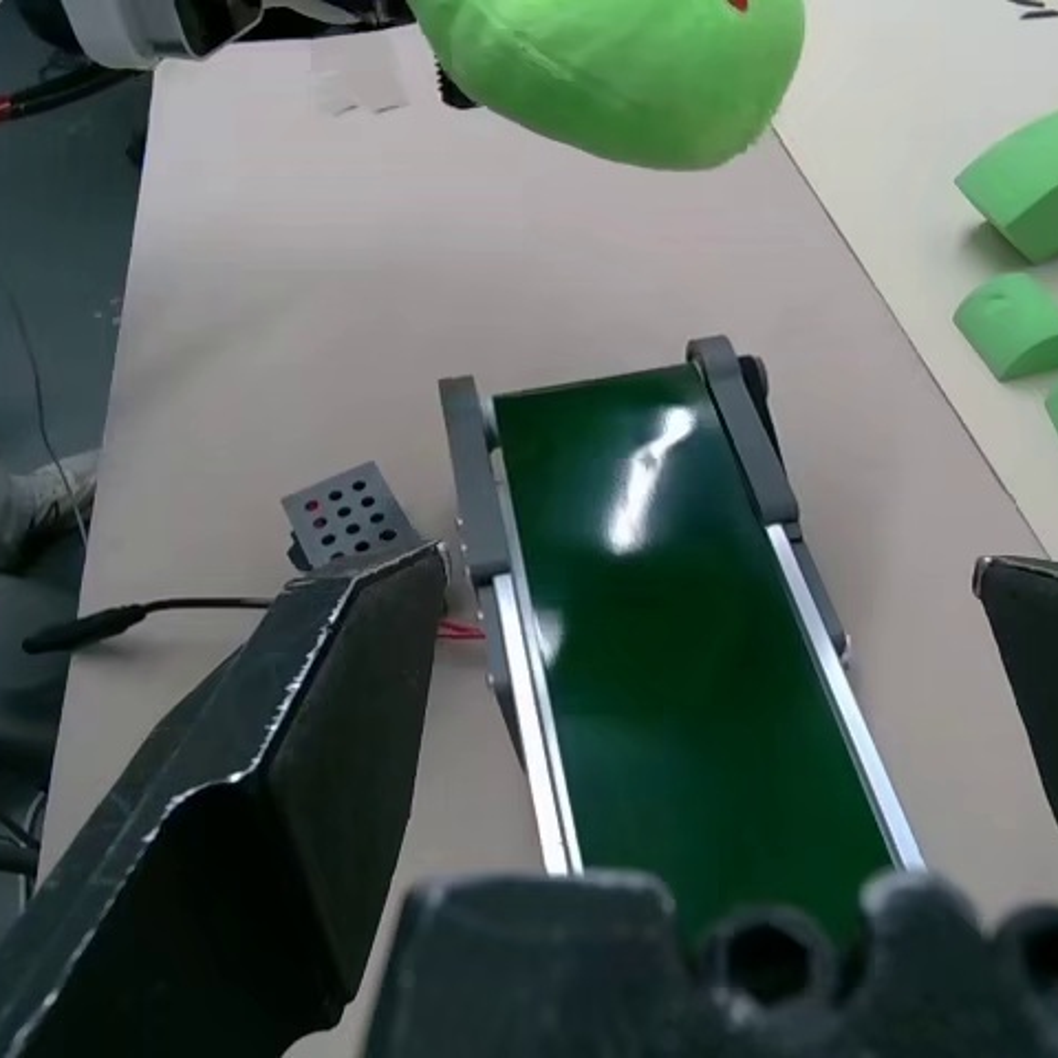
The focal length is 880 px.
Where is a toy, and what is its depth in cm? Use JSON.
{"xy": [642, 82], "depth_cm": 18.2}
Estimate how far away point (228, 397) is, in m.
0.404
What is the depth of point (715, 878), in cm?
21.6
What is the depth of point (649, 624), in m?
0.259
